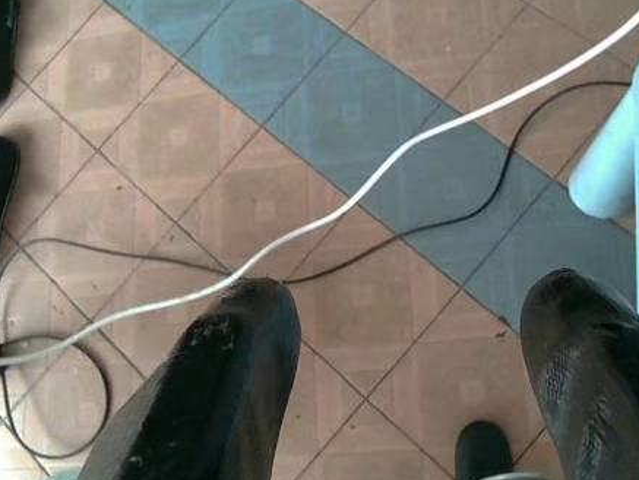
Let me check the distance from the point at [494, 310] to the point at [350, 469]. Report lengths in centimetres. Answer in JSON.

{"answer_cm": 27.8}

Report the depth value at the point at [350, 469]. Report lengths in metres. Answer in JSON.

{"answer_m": 0.747}

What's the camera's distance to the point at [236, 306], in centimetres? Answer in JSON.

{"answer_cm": 8.3}

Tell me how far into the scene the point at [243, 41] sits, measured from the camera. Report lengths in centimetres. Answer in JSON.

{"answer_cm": 94.7}

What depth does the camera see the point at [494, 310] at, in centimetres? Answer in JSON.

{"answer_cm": 74.9}

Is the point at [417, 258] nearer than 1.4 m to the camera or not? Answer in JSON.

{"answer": true}

